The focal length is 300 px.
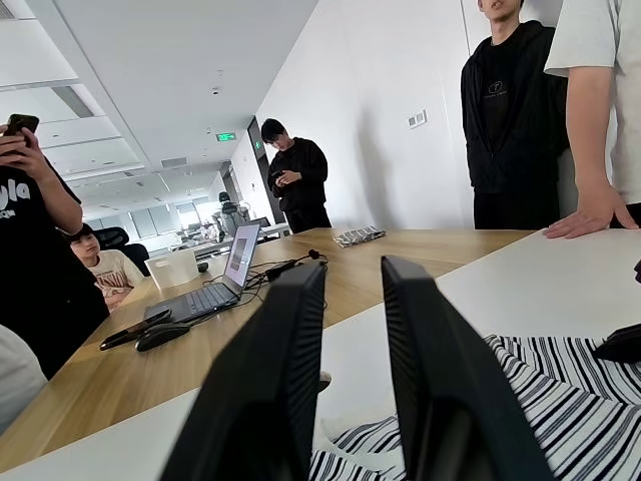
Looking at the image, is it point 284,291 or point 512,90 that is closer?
point 284,291

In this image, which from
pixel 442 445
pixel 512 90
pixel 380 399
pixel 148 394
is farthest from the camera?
pixel 512 90

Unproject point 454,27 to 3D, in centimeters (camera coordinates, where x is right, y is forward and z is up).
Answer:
(61.4, 153.2, 115.9)

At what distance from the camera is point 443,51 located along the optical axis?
1623mm

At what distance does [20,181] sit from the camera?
0.85 meters

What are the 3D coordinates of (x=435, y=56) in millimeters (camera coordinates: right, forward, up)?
(564, 1673, 1101)

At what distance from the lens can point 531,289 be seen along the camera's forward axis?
0.49 m

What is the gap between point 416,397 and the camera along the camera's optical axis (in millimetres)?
61

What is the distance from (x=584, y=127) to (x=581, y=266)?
352 millimetres

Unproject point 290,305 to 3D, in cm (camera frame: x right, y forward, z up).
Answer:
(-1.0, 7.4, -1.2)

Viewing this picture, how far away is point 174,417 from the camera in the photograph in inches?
16.12

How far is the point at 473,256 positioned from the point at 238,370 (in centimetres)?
79.4

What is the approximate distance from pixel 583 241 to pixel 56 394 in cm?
110.6

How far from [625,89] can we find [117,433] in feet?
3.69

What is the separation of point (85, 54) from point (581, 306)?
3451 mm

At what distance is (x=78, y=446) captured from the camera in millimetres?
397

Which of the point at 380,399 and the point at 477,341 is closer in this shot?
the point at 477,341

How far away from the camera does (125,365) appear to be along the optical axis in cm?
61.9

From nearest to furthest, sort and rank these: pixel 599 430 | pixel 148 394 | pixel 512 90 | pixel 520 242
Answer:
1. pixel 599 430
2. pixel 148 394
3. pixel 520 242
4. pixel 512 90

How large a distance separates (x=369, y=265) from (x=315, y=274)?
0.86 meters

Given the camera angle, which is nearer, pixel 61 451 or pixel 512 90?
pixel 61 451

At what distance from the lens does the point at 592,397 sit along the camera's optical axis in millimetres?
260

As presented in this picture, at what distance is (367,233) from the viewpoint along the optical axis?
1.30 meters
